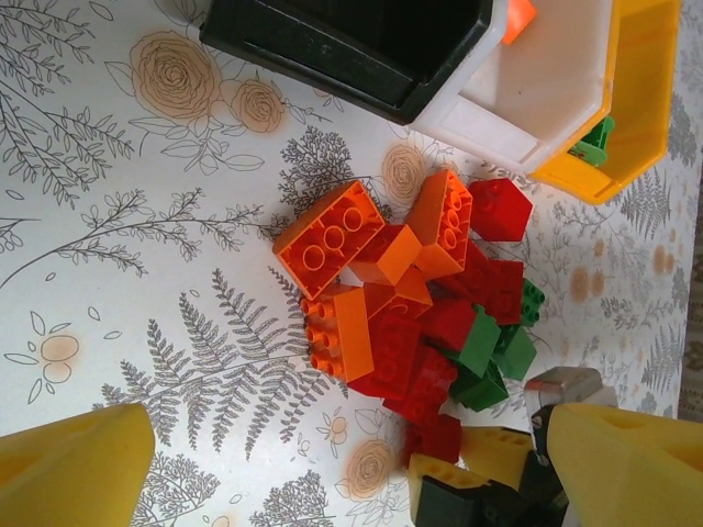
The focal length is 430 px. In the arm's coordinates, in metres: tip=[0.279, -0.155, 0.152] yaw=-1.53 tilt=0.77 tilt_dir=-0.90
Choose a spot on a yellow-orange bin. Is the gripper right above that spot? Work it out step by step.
Yellow-orange bin: at (648, 99)
Spot straight below the gripper: (182, 332)
Offset right in the picture ≈ 0.364 m
Offset up in the picture ≈ 0.161 m
Picture right, in the arm's axes = (cos(yaw), sin(yaw)) = (cos(-1.53), sin(-1.53)) = (0.041, -0.999)
Picture up, in the arm's axes = (-sin(yaw), cos(yaw)) = (0.999, 0.041)
Move = offset right × picture right + offset up × picture up = 0.364 × (0.041, -0.999) + 0.161 × (0.999, 0.041) = (0.176, -0.357) m
Target = tip + move = (0.279, -0.155) + (0.176, -0.357) = (0.455, -0.512) m
Distance to move = √(0.176² + (-0.357)²) = 0.398 m
Lined up (within 0.02 m)? 0.398 ≥ 0.02, so no
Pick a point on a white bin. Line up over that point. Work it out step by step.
White bin: at (555, 82)
Spot straight below the gripper: (182, 332)
Offset right in the picture ≈ 0.240 m
Offset up in the picture ≈ 0.152 m
Picture right, in the arm's axes = (cos(yaw), sin(yaw)) = (cos(-1.53), sin(-1.53)) = (0.041, -0.999)
Picture up, in the arm's axes = (-sin(yaw), cos(yaw)) = (0.999, 0.041)
Move = offset right × picture right + offset up × picture up = 0.240 × (0.041, -0.999) + 0.152 × (0.999, 0.041) = (0.162, -0.234) m
Target = tip + move = (0.279, -0.155) + (0.162, -0.234) = (0.441, -0.389) m
Distance to move = √(0.162² + (-0.234)²) = 0.285 m
Already lined up (within 0.02 m)? 0.285 ≥ 0.02, so no
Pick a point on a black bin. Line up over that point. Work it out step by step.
Black bin: at (363, 49)
Spot straight below the gripper: (182, 332)
Offset right in the picture ≈ 0.075 m
Offset up in the picture ≈ 0.134 m
Picture right, in the arm's axes = (cos(yaw), sin(yaw)) = (cos(-1.53), sin(-1.53)) = (0.041, -0.999)
Picture up, in the arm's axes = (-sin(yaw), cos(yaw)) = (0.999, 0.041)
Move = offset right × picture right + offset up × picture up = 0.075 × (0.041, -0.999) + 0.134 × (0.999, 0.041) = (0.137, -0.069) m
Target = tip + move = (0.279, -0.155) + (0.137, -0.069) = (0.416, -0.224) m
Distance to move = √(0.137² + (-0.069)²) = 0.153 m
Already lined up (within 0.02 m)? 0.153 ≥ 0.02, so no
